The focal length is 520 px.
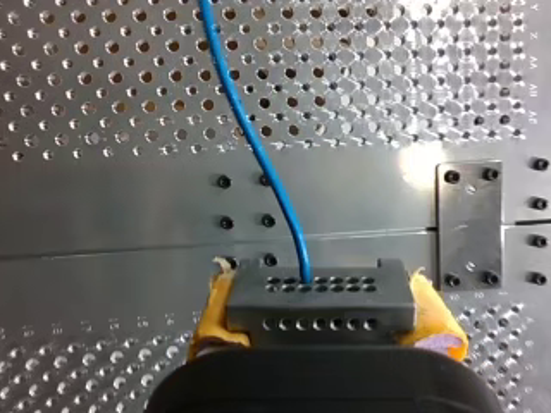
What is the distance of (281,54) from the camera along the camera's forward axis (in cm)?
37.1

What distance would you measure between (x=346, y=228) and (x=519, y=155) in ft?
0.472

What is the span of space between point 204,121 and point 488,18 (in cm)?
22.0

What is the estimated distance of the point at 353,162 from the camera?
38.3 centimetres

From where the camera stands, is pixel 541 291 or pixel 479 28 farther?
pixel 541 291

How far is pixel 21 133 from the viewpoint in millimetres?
369

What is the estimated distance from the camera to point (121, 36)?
1.195 feet

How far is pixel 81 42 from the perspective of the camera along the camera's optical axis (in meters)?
0.363

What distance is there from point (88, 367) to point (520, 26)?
40.6cm

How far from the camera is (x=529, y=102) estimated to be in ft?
1.259

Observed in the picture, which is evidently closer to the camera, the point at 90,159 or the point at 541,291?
the point at 90,159

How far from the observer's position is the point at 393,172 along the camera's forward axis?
38.5cm

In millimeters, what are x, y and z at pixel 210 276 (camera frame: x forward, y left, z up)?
(388, 48, -52)

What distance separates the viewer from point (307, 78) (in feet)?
1.225

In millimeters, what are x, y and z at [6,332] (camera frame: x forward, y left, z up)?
(385, 192, -91)

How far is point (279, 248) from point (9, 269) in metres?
0.190

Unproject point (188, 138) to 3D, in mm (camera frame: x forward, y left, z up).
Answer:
(375, 61, 48)

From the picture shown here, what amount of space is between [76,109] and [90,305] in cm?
13.9

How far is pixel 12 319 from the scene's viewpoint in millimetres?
384

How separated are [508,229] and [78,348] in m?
0.338
